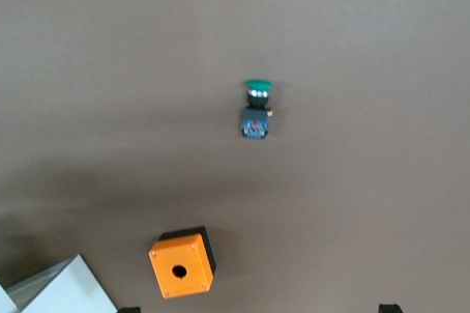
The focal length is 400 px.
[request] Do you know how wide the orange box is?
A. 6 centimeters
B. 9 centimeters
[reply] B
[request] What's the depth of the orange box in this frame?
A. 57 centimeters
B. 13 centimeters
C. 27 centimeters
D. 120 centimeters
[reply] A
